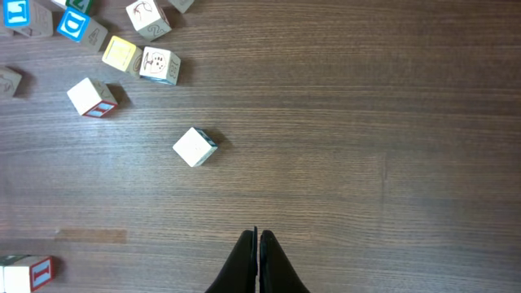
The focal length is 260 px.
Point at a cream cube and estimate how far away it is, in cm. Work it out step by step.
Pixel: (161, 61)
Opposite edges: (157, 81), (163, 49)
Span in the image = √((163 - 157)² + (81 - 49)²) = 33 px
Physical span ≈ 3.3 cm
Depth = focal length · physical span / span in the image = 260 · 3.3 / 33 = 26.0 cm
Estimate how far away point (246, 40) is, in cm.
29.6
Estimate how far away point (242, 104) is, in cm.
29.5
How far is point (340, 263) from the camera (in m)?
0.28
